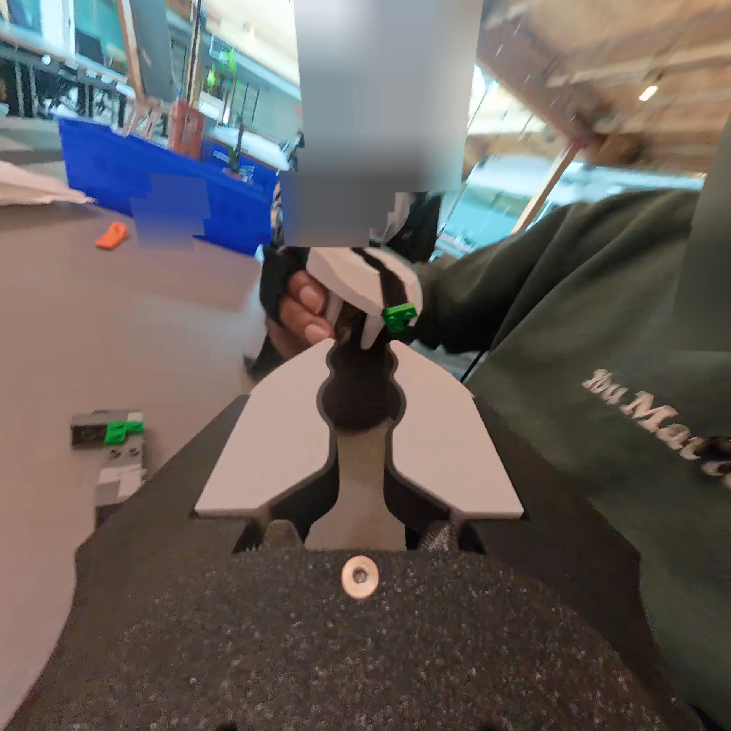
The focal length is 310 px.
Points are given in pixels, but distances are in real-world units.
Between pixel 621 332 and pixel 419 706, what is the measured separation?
0.270m

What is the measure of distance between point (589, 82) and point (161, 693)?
19.762ft

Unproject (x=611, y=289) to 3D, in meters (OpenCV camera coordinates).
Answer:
(0.202, -0.062, 0.252)

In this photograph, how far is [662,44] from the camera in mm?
2948

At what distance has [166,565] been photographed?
0.053 meters

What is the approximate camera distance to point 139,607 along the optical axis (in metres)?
0.048

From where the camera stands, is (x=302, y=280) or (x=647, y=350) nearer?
(x=302, y=280)

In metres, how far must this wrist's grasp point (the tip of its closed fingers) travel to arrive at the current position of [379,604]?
0.108

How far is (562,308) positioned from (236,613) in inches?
12.27

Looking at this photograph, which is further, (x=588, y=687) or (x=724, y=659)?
(x=724, y=659)

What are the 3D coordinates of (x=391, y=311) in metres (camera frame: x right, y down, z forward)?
(0.012, -0.025, 0.140)

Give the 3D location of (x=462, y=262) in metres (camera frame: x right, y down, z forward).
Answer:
(0.128, -0.136, 0.406)

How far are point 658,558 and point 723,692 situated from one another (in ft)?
0.170

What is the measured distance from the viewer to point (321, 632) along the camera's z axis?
43 millimetres

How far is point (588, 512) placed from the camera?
0.064 m

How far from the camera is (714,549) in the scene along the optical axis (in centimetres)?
15.5

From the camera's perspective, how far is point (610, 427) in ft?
0.662

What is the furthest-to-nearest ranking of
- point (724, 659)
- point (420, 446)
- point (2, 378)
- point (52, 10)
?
point (52, 10) > point (2, 378) > point (724, 659) > point (420, 446)

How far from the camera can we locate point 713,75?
305.7 cm

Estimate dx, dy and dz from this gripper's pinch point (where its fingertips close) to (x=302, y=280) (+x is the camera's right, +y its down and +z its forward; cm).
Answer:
(-3.4, -3.9, 3.0)

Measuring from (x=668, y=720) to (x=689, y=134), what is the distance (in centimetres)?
624.9

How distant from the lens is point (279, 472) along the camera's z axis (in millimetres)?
70

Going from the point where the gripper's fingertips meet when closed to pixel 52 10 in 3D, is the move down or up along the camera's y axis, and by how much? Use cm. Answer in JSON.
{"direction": "up", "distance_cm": 443.9}

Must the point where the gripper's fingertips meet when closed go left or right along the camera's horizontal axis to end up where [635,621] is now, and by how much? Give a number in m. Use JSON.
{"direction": "right", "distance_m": 0.044}

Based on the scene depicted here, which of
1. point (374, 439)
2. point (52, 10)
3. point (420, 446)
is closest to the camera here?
point (420, 446)

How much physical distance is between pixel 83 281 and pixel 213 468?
1.154 feet

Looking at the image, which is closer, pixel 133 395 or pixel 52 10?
pixel 133 395
